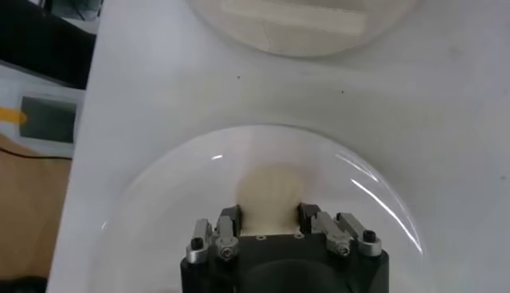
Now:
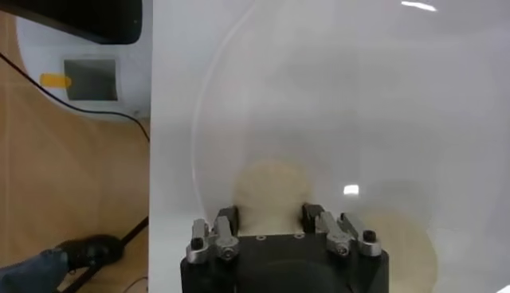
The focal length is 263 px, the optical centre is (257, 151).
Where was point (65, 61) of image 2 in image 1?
[24, 97]
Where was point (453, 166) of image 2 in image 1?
out of view
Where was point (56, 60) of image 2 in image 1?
[13, 95]
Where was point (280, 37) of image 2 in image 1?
[185, 177]
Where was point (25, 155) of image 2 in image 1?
out of view
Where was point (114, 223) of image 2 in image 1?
[51, 263]
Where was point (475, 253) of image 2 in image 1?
out of view
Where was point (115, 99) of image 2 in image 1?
[70, 141]
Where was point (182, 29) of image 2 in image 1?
[101, 153]
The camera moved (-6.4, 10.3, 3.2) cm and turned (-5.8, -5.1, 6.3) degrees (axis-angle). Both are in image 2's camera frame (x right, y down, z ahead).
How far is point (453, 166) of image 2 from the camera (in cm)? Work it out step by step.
In image 1: out of view, so can't triangulate
Depth ~ 23.1 cm
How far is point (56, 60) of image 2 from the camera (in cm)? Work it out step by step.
In image 1: (13, 95)
Lens distortion: small
Corrected for the turn = (13, 95) rotated by (5.8, 5.1, -6.3) degrees = (43, 97)
Disparity in y = 97 - 60 = 37 px
Pixels from centre = 97 - 151 = -54 px
Depth = (focal length * move down - pixels from centre * move ahead) / disparity = (263 * 10.3 - (-54) * 3.2) / 37 = (2708.9 - (-172.8)) / 37 = 2881.7 / 37 = 77.9 cm
